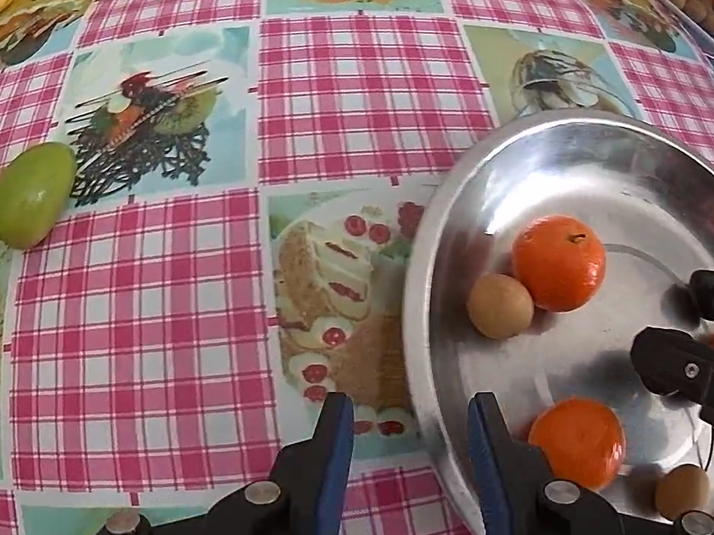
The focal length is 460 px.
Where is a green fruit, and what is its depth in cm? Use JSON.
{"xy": [29, 193], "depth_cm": 14.5}
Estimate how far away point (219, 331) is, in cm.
17.1
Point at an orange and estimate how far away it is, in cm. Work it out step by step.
Location: (556, 251)
Edge pixels: (532, 224), (588, 300)
Span in pixels = sqrt((588 - 532)**2 + (300 - 224)**2) = 94 px
Real span ~ 3.8 cm
Depth = focal length * real span / span in pixels = 460 * 3.8 / 94 = 18.6 cm
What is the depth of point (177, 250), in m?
0.178
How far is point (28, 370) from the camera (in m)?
0.146
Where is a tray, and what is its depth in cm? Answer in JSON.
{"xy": [664, 214], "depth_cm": 23.1}
